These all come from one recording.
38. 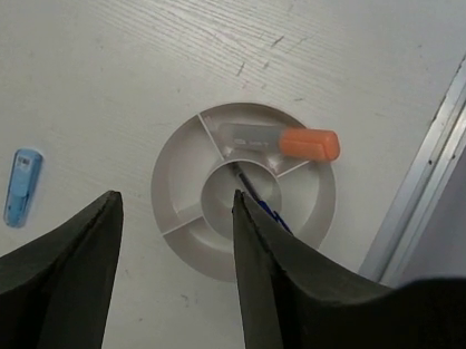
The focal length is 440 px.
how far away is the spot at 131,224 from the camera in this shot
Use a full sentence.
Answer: The spot at 131,224 appears at a camera distance of 45.3 cm.
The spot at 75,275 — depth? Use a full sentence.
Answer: The spot at 75,275 is at a depth of 9.1 cm.
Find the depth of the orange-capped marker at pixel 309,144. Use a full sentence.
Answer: The estimated depth of the orange-capped marker at pixel 309,144 from the camera is 32.4 cm.
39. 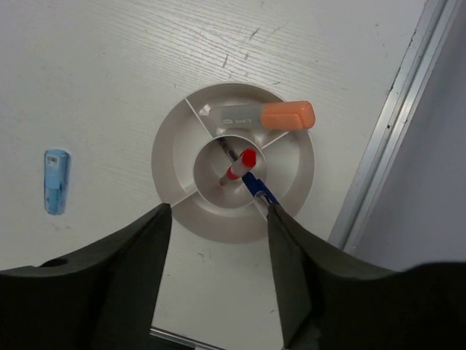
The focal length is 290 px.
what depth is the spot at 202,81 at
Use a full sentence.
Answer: The image puts the spot at 202,81 at a depth of 34.0 cm.
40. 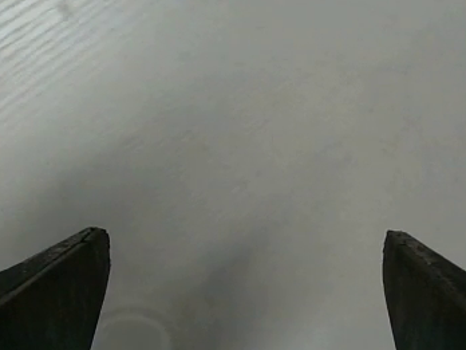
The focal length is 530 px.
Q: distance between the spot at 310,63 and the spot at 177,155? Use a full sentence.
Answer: From the spot at 310,63 to the spot at 177,155 it is 8.3 cm.
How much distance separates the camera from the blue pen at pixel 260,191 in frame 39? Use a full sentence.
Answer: Relative to the camera, the blue pen at pixel 260,191 in frame 39 sits at a depth of 22.9 cm.
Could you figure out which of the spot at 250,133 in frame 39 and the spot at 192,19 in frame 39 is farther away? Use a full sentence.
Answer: Of the pair the spot at 250,133 in frame 39 and the spot at 192,19 in frame 39, the one farther out is the spot at 192,19 in frame 39.
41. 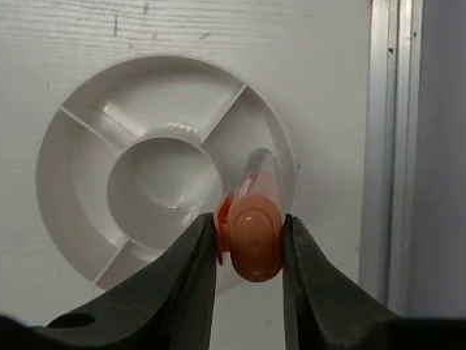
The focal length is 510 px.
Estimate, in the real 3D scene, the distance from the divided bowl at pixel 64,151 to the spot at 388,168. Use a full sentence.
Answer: The real-world distance between the divided bowl at pixel 64,151 and the spot at 388,168 is approximately 25.3 cm.
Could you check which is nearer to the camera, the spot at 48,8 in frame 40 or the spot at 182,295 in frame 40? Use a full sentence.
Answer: Looking at the spot at 48,8 in frame 40 and the spot at 182,295 in frame 40, what sits nearer the lens is the spot at 48,8 in frame 40.
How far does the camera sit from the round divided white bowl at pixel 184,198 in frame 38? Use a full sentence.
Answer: The distance from the camera to the round divided white bowl at pixel 184,198 in frame 38 comes out to 42.0 cm.
